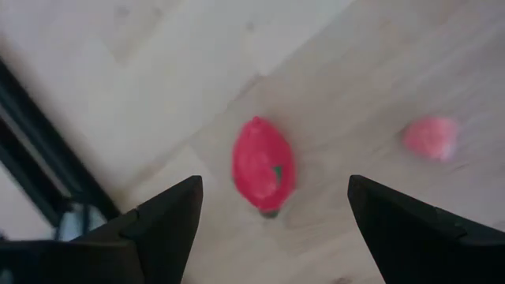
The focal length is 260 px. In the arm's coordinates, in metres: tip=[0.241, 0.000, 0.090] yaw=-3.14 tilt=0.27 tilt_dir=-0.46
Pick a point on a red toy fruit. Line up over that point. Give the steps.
Red toy fruit: at (263, 166)
Spot straight below the gripper: (297, 140)
Error right in the image ~ -0.021 m
Error up in the image ~ -0.012 m
Image right, in the arm's axes = (cos(yaw), sin(yaw)) = (cos(-3.14), sin(-3.14)) = (-1.000, -0.002)
Image up, in the arm's axes = (-sin(yaw), cos(yaw)) = (0.002, -1.000)
Move = error right * image right + error up * image up = -0.021 * (-1.000, -0.002) + (-0.012) * (0.002, -1.000) = (0.021, 0.012) m
New position = tip + move = (0.241, 0.000) + (0.021, 0.012) = (0.262, 0.012) m
Length of the move = sqrt(0.021**2 + 0.012**2) = 0.024 m
Lined up before the move (within 0.02 m)? 0.024 >= 0.02, so no
